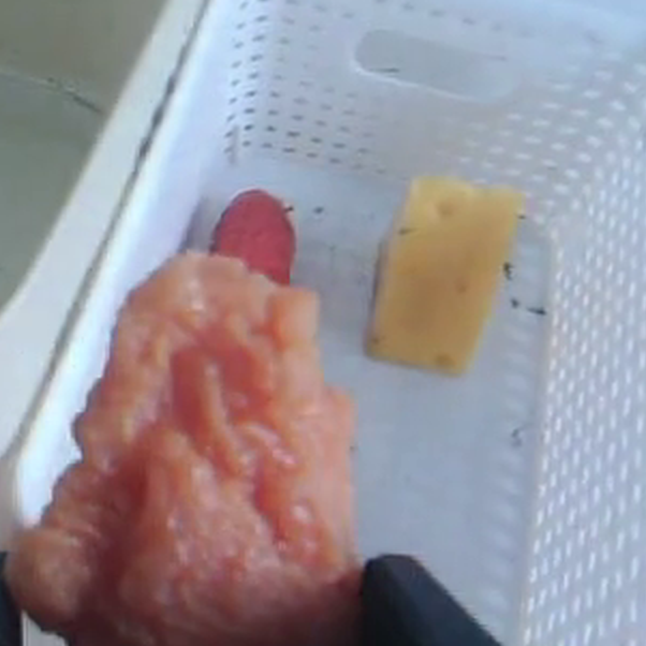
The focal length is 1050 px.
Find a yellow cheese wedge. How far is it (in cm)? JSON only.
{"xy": [445, 273], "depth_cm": 32.3}
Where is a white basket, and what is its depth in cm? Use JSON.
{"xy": [595, 357], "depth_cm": 31.0}
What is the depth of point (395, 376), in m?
0.345
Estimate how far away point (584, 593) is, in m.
0.266
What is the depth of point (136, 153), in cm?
27.4
